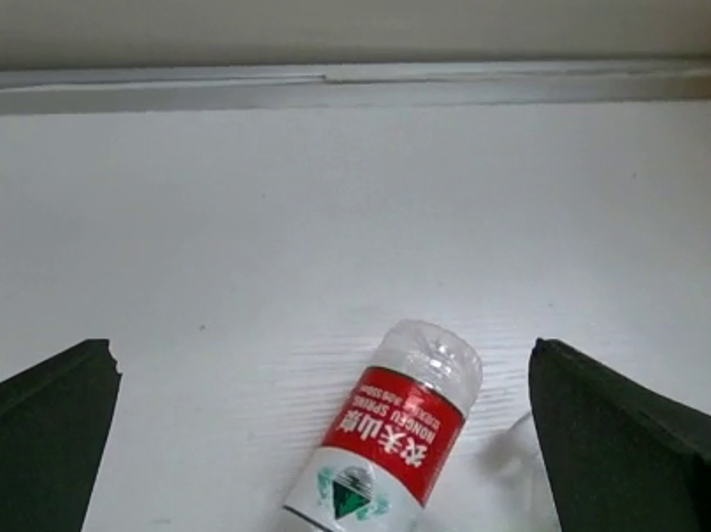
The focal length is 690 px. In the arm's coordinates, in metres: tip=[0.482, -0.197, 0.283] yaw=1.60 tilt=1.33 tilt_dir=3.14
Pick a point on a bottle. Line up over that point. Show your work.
Bottle: at (355, 501)
Going straight down, the gripper lands at: (278, 504)
Error right in the picture: about 0.036 m
Error up in the picture: about -0.005 m
Picture right, in the arm's axes = (cos(yaw), sin(yaw)) = (cos(1.60), sin(1.60)) = (-0.029, 1.000)
Picture up, in the arm's axes = (-sin(yaw), cos(yaw)) = (-1.000, -0.029)
Move = error right * picture right + error up * picture up = 0.036 * (-0.029, 1.000) + (-0.005) * (-1.000, -0.029) = (0.004, 0.036) m
Target = tip + move = (0.482, -0.197) + (0.004, 0.036) = (0.486, -0.161) m
Distance to move = sqrt(0.004^2 + 0.036^2) = 0.036 m
Lined up already (within 0.02 m)? 0.036 >= 0.02, so no
